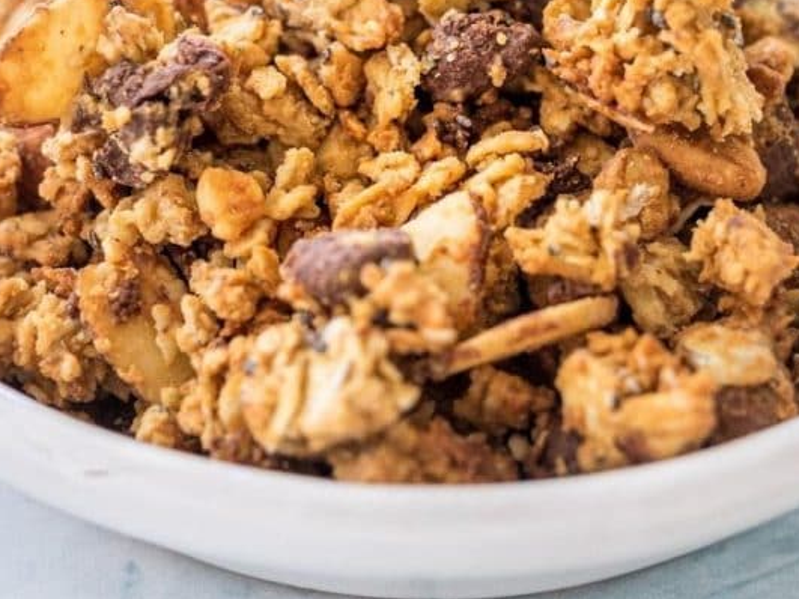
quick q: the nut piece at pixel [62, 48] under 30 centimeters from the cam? Yes.
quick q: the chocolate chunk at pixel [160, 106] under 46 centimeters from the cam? Yes.
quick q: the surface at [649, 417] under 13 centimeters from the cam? No.
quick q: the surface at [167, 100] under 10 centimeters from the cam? No.
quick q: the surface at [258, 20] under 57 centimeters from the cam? Yes.
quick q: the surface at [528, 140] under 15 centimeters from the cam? No.
